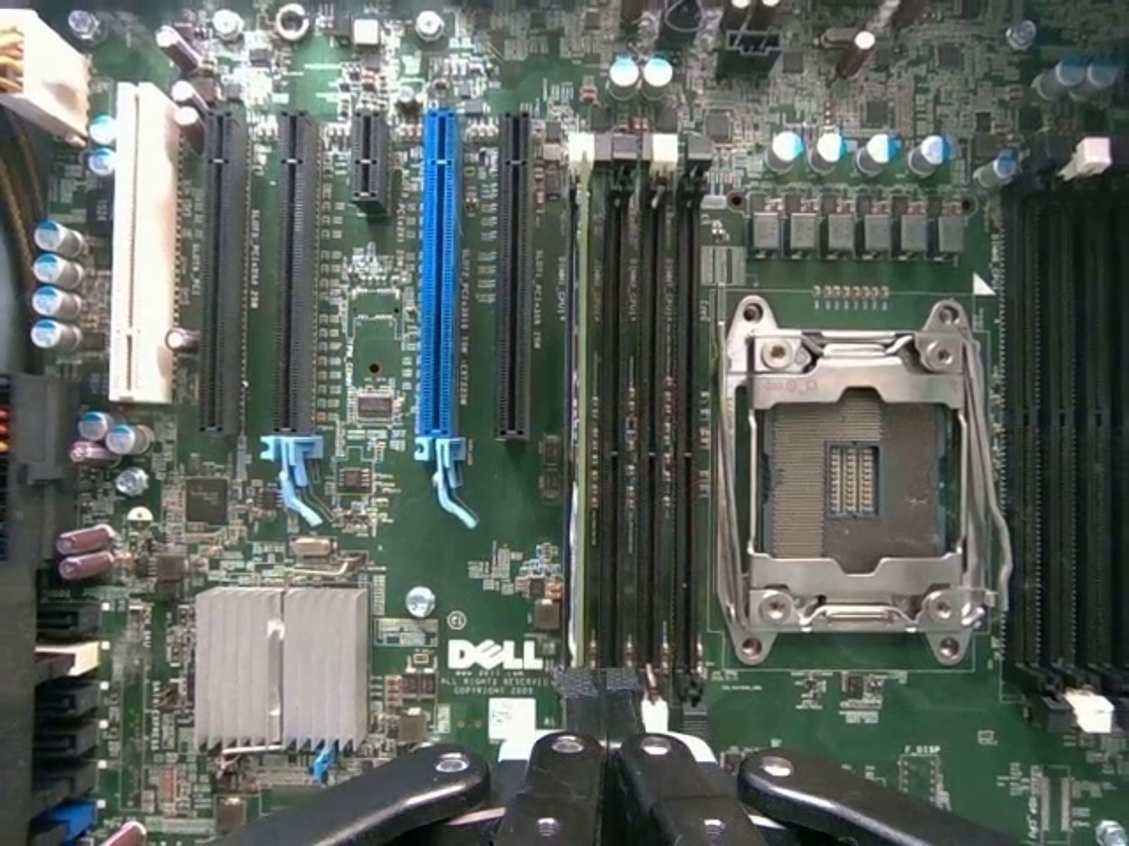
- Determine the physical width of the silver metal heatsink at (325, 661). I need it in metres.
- 0.022 m
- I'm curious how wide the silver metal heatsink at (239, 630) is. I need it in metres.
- 0.022 m
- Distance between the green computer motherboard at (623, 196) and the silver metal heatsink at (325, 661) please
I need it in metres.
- 0.151 m
